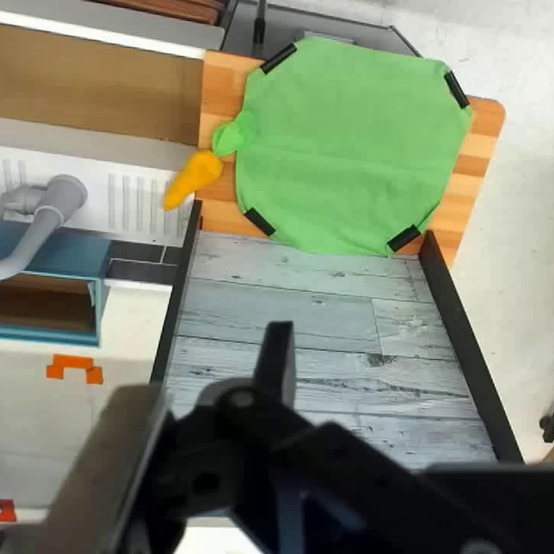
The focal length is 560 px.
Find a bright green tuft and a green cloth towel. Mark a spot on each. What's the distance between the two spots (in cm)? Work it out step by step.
Bright green tuft: at (231, 137), depth ≈ 73.8 cm
Green cloth towel: at (355, 146), depth ≈ 76.0 cm
Difference across the image ≈ 16.2 cm
Depth difference = 76.0 - 73.8 = 2.2 cm
Straight-line distance = sqrt(difference across the image^2 + depth difference^2) = sqrt(16.2^2 + 2.2^2) = 16.3 cm
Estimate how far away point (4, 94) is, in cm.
77.7
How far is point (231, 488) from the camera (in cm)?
11.5
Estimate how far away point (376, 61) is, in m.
0.716
